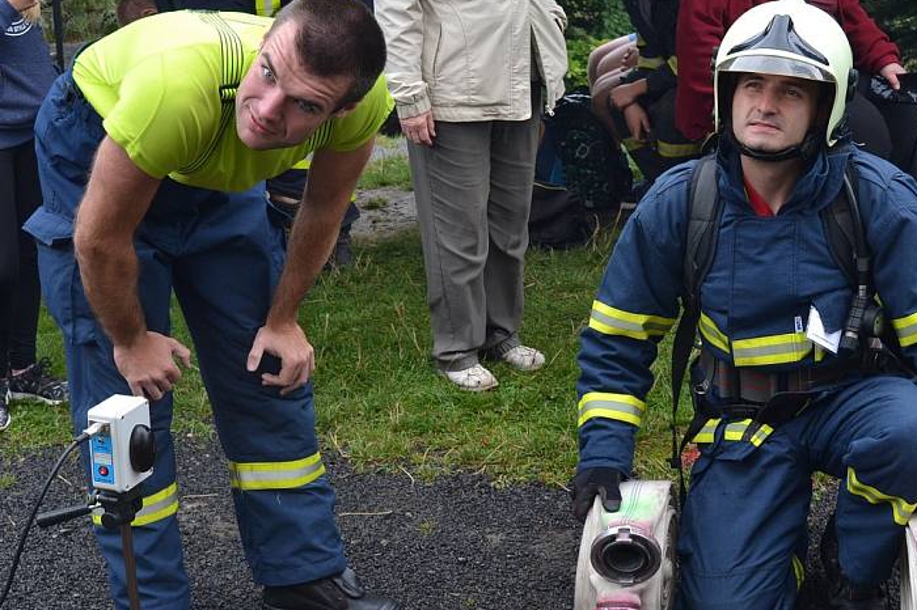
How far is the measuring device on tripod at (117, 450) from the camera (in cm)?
285.2
